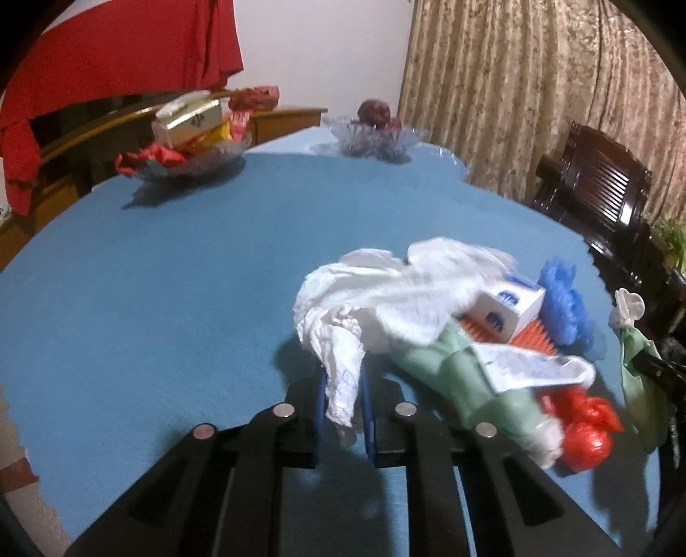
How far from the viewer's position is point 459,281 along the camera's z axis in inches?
7.49

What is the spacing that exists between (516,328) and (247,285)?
8.73 inches

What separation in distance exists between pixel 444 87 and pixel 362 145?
188.0 centimetres

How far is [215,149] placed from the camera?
34.3 cm

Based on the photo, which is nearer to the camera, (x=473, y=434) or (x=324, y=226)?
(x=473, y=434)

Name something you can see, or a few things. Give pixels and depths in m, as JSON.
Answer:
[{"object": "blue-clothed worktop", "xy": [215, 279], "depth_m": 0.226}, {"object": "crumpled white paper tissue", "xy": [343, 343], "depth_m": 0.117}]

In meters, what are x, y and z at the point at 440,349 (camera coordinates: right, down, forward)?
(0.060, 0.036, 0.151)

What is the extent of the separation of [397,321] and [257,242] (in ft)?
0.65

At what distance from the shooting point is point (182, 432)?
0.12m

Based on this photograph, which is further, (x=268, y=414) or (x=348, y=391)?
(x=348, y=391)

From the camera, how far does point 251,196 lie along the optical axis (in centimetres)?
36.1

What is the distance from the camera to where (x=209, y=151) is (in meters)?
0.34

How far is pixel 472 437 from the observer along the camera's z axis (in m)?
0.06

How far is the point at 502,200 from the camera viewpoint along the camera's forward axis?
41.9 centimetres

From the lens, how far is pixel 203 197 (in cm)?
36.0

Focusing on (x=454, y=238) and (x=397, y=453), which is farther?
(x=454, y=238)

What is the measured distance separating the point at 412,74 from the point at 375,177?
220.1 cm

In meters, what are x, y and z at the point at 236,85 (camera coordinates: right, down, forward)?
(-0.582, -1.135, 1.026)
